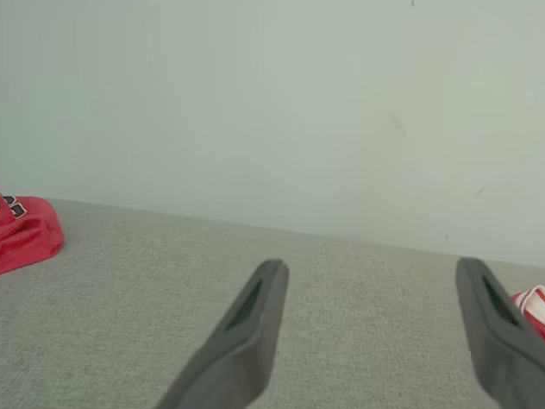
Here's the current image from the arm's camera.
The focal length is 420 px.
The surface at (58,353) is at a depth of 25 cm.
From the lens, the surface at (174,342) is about 27 cm away.
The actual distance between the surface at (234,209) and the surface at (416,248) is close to 31 cm.
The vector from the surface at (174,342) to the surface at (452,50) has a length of 52 cm.
